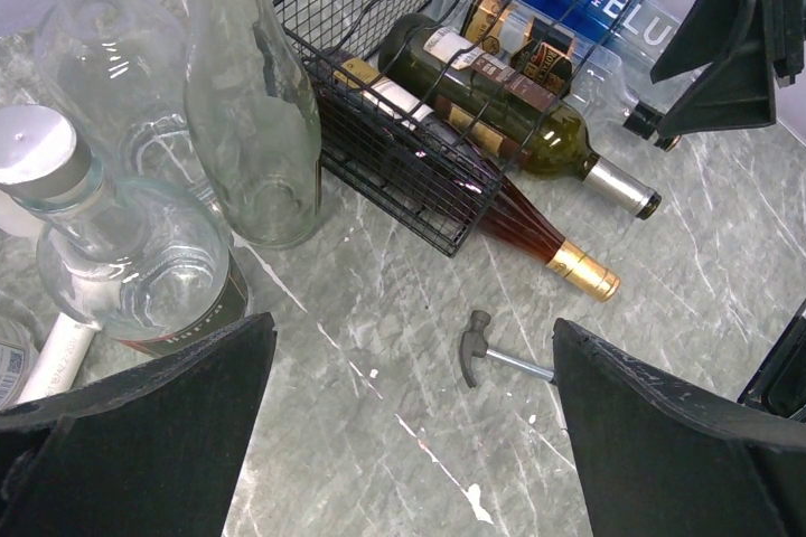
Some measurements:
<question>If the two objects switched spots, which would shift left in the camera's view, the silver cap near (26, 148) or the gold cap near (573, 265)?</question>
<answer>the gold cap</answer>
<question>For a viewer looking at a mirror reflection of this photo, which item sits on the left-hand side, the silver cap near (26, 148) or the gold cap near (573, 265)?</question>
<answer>the gold cap</answer>
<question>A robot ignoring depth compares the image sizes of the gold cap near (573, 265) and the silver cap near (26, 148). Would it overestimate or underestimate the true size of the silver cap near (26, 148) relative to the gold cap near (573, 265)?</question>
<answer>overestimate</answer>
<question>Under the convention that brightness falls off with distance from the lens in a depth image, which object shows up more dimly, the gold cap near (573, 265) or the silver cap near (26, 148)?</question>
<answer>the gold cap</answer>
